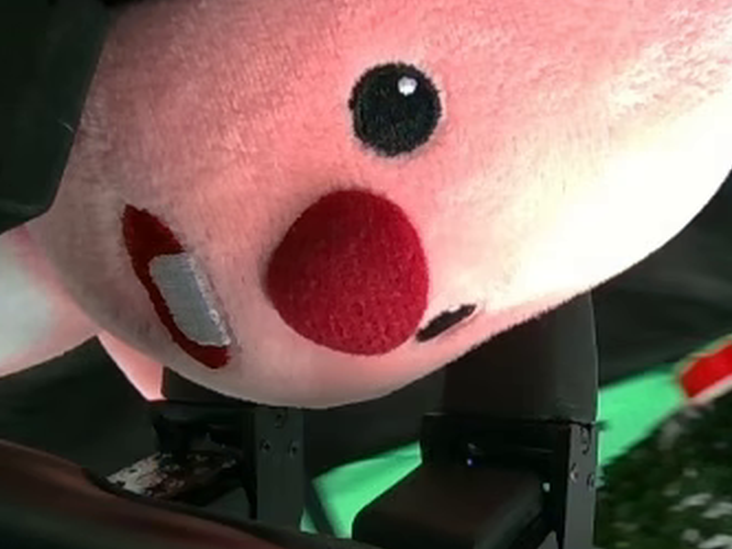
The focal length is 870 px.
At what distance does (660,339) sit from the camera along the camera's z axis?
947mm

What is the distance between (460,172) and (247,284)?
0.025 metres

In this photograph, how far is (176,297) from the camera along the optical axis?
0.096 metres

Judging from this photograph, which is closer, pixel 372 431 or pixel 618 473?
pixel 372 431

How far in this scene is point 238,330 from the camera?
0.097 meters

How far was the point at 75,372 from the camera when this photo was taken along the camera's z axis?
79.7cm

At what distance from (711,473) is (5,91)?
4.998 metres

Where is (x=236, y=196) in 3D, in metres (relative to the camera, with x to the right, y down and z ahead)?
(-0.013, -0.008, 0.091)

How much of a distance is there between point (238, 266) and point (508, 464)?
0.211 ft

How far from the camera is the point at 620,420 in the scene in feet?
3.885

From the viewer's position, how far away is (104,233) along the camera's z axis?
0.095 m

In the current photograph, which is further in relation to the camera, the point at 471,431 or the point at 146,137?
the point at 471,431

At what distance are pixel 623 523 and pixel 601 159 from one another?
4.769 m

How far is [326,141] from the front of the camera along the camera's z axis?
0.091 metres

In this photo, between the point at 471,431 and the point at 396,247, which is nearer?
the point at 396,247

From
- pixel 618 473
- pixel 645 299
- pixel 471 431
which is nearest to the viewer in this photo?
pixel 471 431

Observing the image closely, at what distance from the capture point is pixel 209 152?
9.0cm

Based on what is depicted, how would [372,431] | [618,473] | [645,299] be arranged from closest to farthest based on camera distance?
[372,431] < [645,299] < [618,473]

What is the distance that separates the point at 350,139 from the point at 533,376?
6.6 centimetres

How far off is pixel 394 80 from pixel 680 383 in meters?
1.084

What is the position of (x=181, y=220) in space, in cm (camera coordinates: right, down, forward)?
(-1.9, -0.5, 9.2)

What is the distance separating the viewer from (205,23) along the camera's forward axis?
0.290 feet

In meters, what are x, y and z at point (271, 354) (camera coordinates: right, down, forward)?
(-0.010, 0.009, 0.098)
